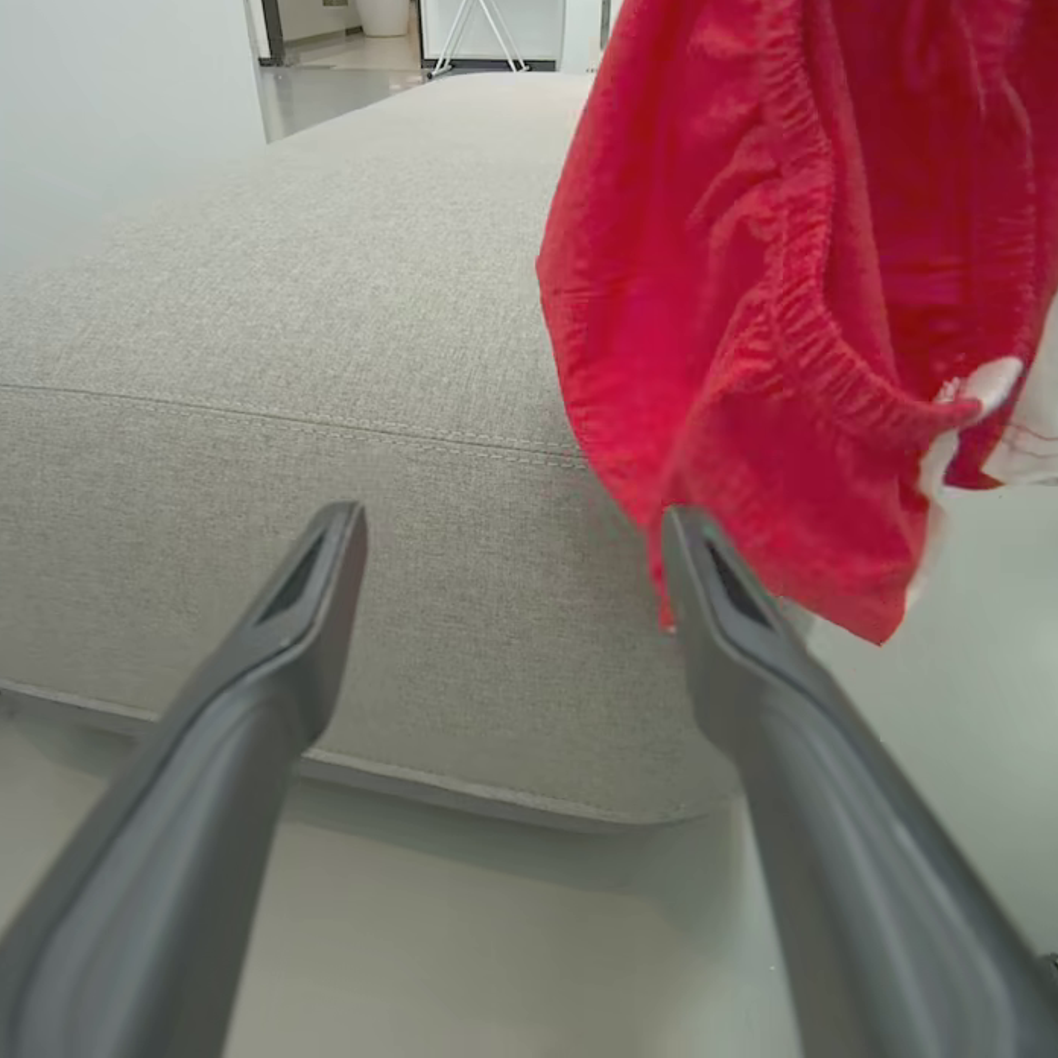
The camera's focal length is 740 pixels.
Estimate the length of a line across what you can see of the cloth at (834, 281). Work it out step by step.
Real size ~ 14.4 cm
Edge pixels: (544, 240), (1047, 311)
Size in pixels = sqrt((1047 - 544)**2 + (311 - 240)**2) = 508 px
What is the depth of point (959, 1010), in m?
0.05
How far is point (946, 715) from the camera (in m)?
0.58
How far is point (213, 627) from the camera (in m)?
0.39
